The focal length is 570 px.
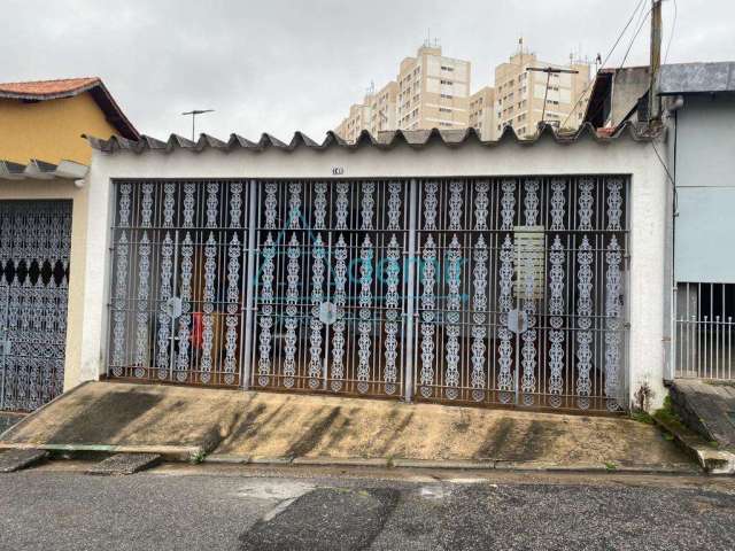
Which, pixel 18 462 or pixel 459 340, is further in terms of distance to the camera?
pixel 459 340

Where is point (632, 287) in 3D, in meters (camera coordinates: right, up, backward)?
(2.75, -0.13, -5.90)

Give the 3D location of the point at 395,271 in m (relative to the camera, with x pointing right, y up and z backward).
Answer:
(0.32, 0.05, -6.42)

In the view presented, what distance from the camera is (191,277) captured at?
6895 millimetres

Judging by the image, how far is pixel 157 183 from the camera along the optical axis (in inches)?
278

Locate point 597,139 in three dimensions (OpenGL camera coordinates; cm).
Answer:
(239, 141, -588)

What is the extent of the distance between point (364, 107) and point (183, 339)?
7605 centimetres

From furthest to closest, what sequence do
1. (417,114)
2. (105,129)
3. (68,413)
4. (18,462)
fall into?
(417,114)
(105,129)
(68,413)
(18,462)

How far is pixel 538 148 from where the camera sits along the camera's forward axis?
6070mm

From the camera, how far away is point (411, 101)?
7506cm

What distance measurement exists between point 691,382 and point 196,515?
484 centimetres

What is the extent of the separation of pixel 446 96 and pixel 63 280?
235 feet

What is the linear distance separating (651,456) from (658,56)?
14.3 ft

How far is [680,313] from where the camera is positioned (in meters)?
5.84

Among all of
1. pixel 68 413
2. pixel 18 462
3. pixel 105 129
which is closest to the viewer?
pixel 18 462

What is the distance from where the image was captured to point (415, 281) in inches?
250

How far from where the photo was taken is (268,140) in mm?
6477

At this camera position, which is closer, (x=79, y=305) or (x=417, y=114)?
(x=79, y=305)

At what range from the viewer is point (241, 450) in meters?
5.43

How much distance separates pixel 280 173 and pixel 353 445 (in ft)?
10.4

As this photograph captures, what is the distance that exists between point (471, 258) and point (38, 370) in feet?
18.3

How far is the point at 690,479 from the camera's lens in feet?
15.0
